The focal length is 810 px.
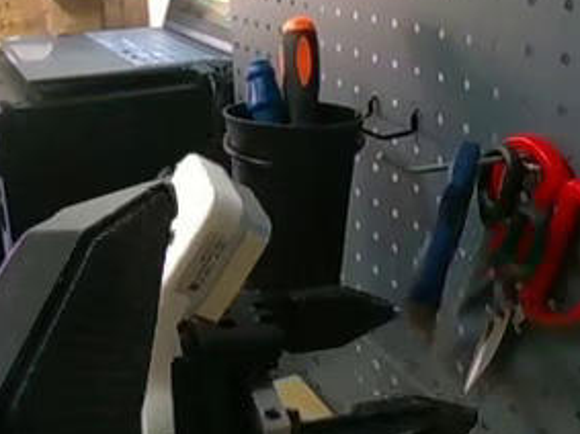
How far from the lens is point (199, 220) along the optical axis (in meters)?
0.26

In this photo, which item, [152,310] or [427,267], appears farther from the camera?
[427,267]

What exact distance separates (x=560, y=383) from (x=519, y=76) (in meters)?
0.15

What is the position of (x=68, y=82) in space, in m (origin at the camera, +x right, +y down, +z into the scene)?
(-0.240, -0.147, 0.895)

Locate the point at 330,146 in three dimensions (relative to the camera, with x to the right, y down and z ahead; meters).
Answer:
(0.023, -0.038, 0.433)

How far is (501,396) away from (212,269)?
22.8cm

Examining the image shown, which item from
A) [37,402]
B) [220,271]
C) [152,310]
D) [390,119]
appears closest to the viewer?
[37,402]

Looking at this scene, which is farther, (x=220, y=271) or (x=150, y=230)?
(x=220, y=271)

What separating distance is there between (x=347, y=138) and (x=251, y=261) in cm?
17.8

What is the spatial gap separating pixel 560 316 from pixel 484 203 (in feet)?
0.20

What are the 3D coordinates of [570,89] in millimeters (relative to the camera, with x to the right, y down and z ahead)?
(120, -54, 334)

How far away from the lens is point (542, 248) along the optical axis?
35.6 cm

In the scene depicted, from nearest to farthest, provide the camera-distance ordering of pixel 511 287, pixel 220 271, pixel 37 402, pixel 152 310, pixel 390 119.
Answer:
1. pixel 37 402
2. pixel 152 310
3. pixel 220 271
4. pixel 511 287
5. pixel 390 119

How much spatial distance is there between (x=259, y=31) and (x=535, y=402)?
38.8cm

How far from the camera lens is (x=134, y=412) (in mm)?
92

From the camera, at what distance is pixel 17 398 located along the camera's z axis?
0.07 metres

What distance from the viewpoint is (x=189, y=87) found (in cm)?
89.5

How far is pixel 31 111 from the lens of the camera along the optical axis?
2.776ft

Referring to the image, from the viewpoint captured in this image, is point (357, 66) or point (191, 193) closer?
point (191, 193)

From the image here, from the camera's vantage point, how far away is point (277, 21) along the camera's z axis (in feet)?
2.05

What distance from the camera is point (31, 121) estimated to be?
84.9cm

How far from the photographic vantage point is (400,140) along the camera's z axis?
0.48 metres

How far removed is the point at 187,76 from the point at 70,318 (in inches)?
33.84
